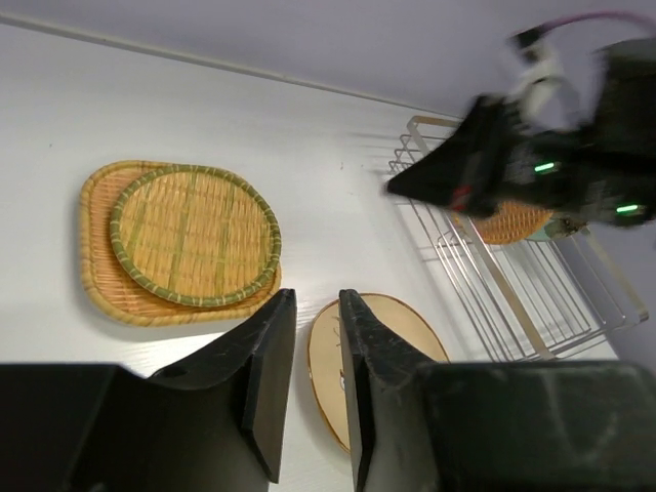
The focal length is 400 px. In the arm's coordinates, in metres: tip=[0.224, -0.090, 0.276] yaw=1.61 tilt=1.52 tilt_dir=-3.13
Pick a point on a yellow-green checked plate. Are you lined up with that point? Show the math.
Yellow-green checked plate: pixel (195, 235)
Where the gripper would land if lowered vertically: (188, 433)
Error right in the image ≈ -0.032 m
Error up in the image ≈ 0.195 m
Image right, in the arm's axes = (cos(yaw), sin(yaw)) = (cos(1.61), sin(1.61)) = (-0.039, 0.999)
Image up, in the arm's axes = (-sin(yaw), cos(yaw)) = (-0.999, -0.039)
Move = error right × image right + error up × image up = -0.032 × (-0.039, 0.999) + 0.195 × (-0.999, -0.039) = (-0.194, -0.040) m
Goal = tip + move = (0.224, -0.090) + (-0.194, -0.040) = (0.030, -0.130) m
Distance to move = √((-0.194)² + (-0.040)²) = 0.198 m
Lined up (within 0.02 m)? 0.198 ≥ 0.02, so no
